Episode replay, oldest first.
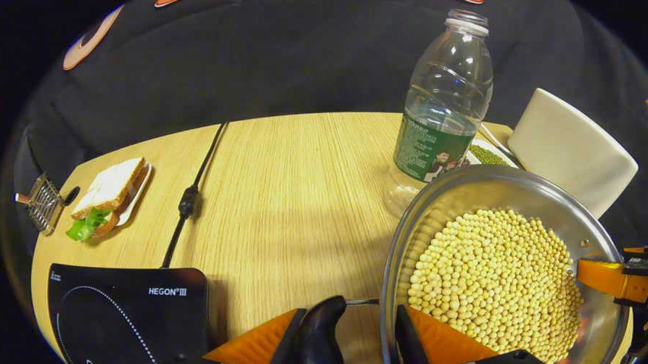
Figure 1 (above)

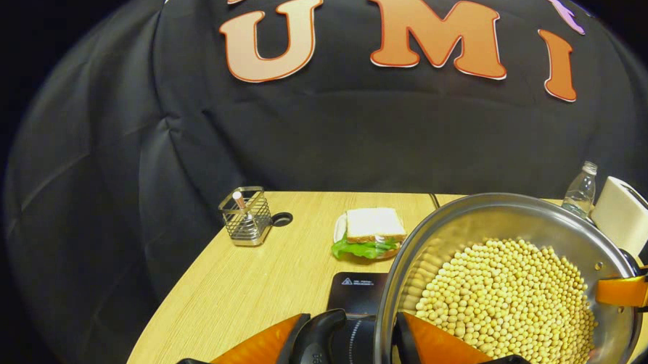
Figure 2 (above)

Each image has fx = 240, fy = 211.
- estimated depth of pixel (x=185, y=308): 11.4 inches
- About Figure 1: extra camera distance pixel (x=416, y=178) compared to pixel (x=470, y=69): 2.8 inches
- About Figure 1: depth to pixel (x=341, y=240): 8.3 inches
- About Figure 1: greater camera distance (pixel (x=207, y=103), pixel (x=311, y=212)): pixel (x=207, y=103)
